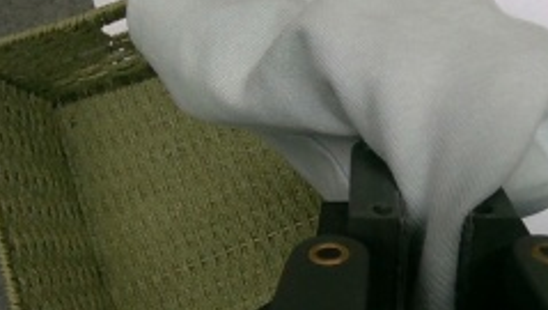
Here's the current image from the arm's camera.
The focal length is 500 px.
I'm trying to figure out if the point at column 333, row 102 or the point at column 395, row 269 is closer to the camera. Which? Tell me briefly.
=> The point at column 395, row 269.
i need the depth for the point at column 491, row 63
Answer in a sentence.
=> That's 9.0 centimetres.
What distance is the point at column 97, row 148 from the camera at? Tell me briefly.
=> Roughly 47.1 centimetres.
